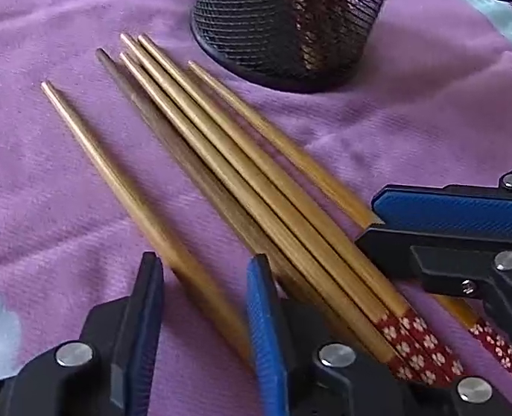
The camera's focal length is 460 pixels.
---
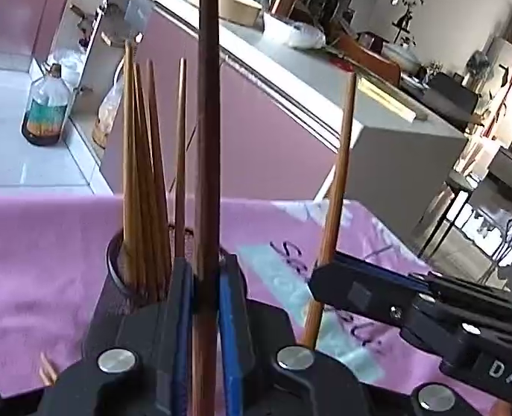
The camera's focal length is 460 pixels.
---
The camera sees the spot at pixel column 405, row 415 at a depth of 78 millimeters.
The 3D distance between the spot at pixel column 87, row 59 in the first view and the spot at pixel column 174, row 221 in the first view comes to 77 millimeters.
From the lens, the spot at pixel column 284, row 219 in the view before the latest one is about 139 millimeters away.
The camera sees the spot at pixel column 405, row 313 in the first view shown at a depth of 128 millimeters.
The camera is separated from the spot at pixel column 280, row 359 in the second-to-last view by 83 millimeters.
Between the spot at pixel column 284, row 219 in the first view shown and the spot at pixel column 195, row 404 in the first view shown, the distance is 60 millimeters.
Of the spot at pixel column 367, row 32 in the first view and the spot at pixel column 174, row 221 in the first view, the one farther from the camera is the spot at pixel column 367, row 32 in the first view.
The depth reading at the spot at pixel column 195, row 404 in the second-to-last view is 109 millimeters.
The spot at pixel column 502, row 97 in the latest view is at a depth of 5680 millimeters.
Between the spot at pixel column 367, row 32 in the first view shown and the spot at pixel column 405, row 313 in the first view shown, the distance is 112 millimeters.
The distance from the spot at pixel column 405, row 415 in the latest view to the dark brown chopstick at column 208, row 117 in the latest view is 89 millimeters.
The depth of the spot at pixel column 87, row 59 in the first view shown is 161 millimeters.
